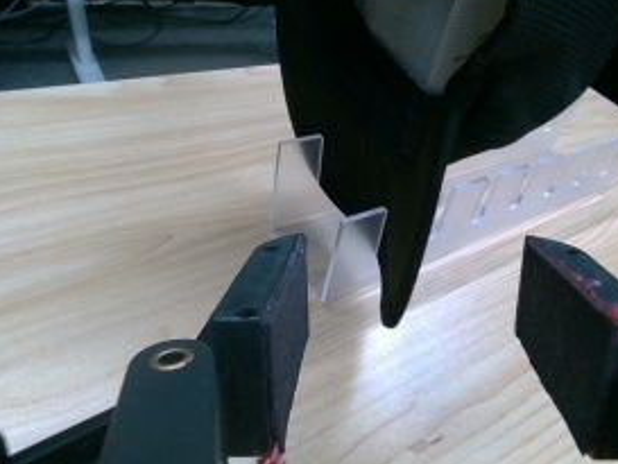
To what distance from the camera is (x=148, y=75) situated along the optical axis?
160.0cm

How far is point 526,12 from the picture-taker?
106mm

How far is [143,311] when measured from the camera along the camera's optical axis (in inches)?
10.41

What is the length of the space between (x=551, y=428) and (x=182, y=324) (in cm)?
20.2

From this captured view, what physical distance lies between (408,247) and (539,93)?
0.069 meters

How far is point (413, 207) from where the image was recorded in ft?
0.547

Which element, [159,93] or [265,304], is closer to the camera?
[265,304]

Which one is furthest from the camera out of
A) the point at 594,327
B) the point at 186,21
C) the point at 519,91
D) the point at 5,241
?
the point at 186,21

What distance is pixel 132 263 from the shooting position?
28.5cm

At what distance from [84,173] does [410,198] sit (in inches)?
9.41

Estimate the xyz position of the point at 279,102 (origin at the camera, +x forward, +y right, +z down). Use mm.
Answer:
(425, -24, -109)

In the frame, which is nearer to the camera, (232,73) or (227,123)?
(227,123)

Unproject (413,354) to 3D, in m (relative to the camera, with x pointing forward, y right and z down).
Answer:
(0.266, 0.058, 0.068)

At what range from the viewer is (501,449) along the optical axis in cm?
23.4

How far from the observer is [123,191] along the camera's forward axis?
324mm

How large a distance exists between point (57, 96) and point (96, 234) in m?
0.146

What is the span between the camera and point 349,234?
0.247m

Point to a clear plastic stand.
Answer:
(333, 232)
